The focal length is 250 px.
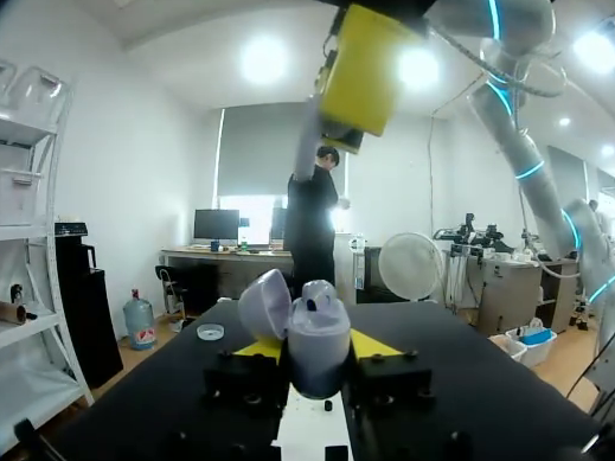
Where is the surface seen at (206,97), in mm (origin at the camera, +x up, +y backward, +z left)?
(1604, -2532, 1224)

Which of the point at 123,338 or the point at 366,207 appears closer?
the point at 123,338

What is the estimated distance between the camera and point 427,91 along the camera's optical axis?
228.9 centimetres

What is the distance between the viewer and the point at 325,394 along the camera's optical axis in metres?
0.088

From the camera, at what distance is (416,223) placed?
2729mm

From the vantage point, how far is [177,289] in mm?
1962

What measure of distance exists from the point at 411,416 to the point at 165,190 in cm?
271.7

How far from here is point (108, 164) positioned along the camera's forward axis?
1473 mm

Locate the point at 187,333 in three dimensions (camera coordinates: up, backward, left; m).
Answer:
(-0.228, -0.479, 0.270)

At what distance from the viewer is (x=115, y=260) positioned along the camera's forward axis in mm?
1585

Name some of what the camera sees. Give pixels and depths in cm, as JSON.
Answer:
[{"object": "case", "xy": [318, 345], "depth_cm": 8.4}]

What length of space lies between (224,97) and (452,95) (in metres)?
2.697

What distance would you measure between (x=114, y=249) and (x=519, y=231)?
4211mm

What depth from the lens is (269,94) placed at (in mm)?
2612

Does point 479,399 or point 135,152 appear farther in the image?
point 135,152

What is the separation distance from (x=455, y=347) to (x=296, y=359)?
0.460m

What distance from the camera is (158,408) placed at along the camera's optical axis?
222 millimetres

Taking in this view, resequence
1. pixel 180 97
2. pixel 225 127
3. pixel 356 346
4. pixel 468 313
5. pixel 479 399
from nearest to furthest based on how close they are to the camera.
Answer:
pixel 356 346 → pixel 479 399 → pixel 468 313 → pixel 180 97 → pixel 225 127
